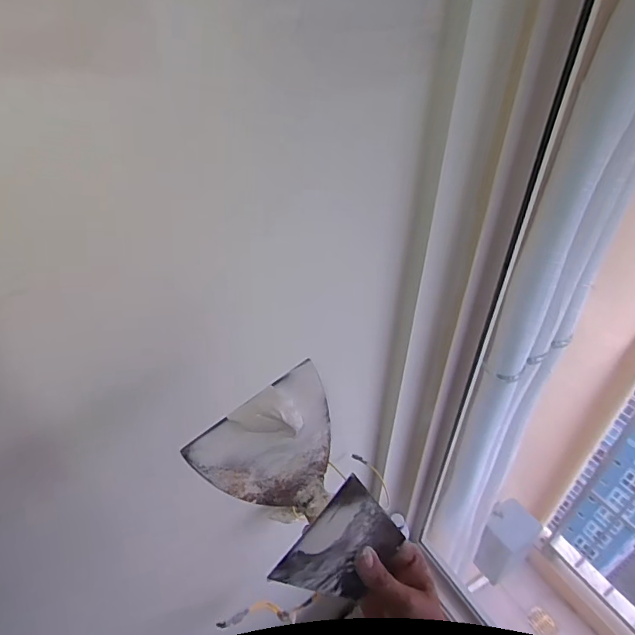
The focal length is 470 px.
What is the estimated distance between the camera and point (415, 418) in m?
0.81

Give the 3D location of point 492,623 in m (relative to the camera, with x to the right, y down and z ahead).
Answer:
(0.680, 1.187, 1.813)

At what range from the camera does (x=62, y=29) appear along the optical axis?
0.30m

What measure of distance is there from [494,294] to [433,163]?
220 mm

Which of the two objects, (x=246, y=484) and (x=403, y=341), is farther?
(x=403, y=341)

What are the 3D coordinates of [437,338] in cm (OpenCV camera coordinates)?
(17.8, 3.0, 69.2)

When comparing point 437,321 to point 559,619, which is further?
point 559,619

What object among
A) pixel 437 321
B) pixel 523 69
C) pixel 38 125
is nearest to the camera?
pixel 38 125

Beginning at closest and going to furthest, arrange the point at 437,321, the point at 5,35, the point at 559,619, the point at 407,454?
the point at 5,35 < the point at 437,321 < the point at 407,454 < the point at 559,619

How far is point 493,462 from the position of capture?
1.05 meters

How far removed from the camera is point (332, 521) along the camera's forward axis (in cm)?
40.6

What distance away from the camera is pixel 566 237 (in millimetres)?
644

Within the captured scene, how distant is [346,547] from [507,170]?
429mm

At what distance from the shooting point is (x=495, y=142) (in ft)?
1.67

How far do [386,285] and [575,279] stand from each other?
0.33m

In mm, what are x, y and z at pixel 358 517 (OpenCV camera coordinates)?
(36, 177, 414)

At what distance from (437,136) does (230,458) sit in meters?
0.38

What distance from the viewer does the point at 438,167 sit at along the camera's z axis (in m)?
0.51

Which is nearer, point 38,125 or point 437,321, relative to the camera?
point 38,125

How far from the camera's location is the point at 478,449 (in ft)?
3.20

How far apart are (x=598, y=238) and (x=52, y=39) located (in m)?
0.70

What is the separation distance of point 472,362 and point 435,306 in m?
0.12

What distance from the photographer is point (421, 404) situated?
0.78 meters
